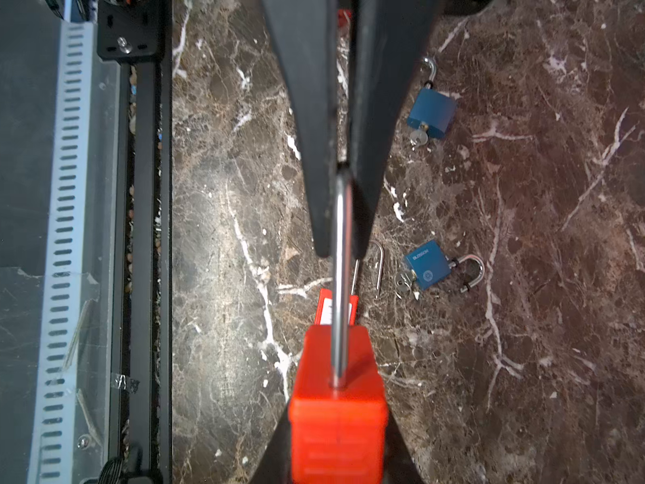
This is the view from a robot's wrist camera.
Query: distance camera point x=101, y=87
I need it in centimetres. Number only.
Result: 32.9
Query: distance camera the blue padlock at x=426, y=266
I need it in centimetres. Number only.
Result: 27.3
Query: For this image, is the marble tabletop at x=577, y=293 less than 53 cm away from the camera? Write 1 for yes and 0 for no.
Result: 1
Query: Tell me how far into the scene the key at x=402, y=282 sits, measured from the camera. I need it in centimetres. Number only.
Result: 27.8
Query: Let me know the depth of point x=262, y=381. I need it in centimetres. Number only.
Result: 27.2
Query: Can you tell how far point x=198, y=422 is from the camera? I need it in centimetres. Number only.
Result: 26.7
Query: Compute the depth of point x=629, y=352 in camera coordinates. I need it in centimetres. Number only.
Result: 26.7
